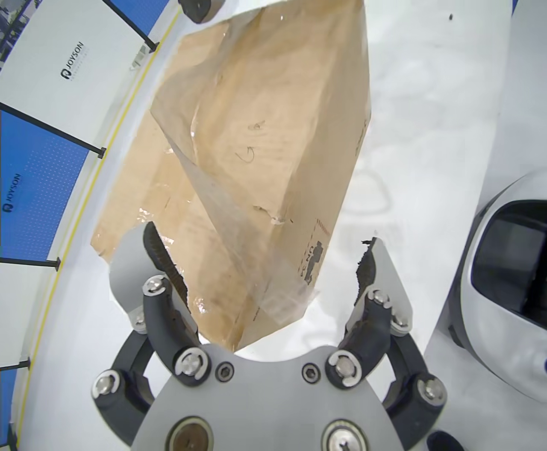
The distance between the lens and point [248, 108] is 0.17 m.
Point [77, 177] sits 2.20 m from the camera.
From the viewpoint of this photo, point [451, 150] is 0.41 m away.
